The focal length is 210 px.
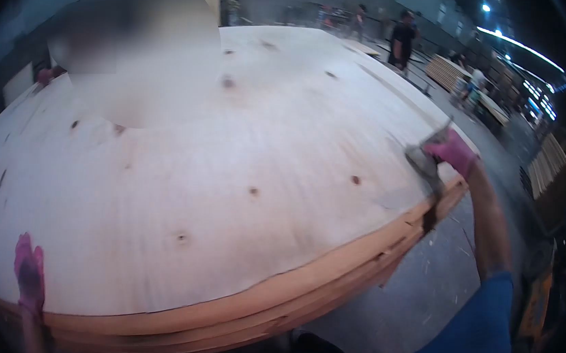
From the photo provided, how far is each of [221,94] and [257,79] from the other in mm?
131

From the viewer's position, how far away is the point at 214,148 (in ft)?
1.18

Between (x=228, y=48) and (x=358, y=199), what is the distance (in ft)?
2.47

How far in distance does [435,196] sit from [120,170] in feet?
2.12

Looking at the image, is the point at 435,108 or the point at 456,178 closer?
the point at 456,178

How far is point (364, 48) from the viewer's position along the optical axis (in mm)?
7081

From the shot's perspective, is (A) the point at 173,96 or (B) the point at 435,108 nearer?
(A) the point at 173,96

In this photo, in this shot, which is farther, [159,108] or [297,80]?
[297,80]

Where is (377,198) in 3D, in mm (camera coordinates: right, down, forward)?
(167, 41, 341)

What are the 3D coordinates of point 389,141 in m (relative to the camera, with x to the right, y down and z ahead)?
(0.257, -0.082, 0.453)

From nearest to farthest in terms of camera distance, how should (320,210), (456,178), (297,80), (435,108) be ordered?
(320,210), (456,178), (297,80), (435,108)

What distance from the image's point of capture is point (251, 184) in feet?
1.07

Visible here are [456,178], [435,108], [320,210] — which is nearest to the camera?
[320,210]

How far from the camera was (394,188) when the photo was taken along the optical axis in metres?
0.36

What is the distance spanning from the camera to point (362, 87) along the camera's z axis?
62.6cm

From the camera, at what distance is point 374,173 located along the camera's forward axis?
38.0 cm

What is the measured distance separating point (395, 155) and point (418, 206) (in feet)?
0.43

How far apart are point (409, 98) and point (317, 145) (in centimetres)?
56.8

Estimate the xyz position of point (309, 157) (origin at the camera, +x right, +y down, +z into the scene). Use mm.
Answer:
(48, -34, 379)

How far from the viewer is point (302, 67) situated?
0.65 m

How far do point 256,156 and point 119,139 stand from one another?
31.9 centimetres

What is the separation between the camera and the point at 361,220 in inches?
12.26

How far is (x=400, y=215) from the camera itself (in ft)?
1.07
